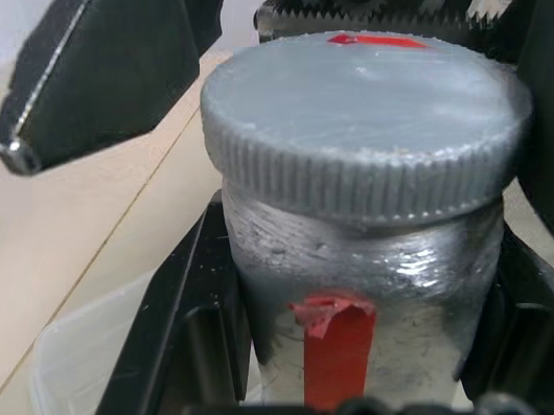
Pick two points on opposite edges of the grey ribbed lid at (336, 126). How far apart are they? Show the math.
Physical size ≈ 4.3 cm
Edge pixels: (203, 120), (523, 135)
Apparent size = sqrt((523 - 203)^2 + (135 - 120)^2) = 320 px
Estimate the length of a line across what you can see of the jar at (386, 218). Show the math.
Physical size ≈ 4.1 cm
Edge pixels: (227, 223), (502, 215)
Apparent size = sqrt((502 - 227)^2 + (223 - 215)^2) = 275 px
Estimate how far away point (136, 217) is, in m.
0.333
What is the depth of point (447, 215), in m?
0.052
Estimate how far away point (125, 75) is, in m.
0.066
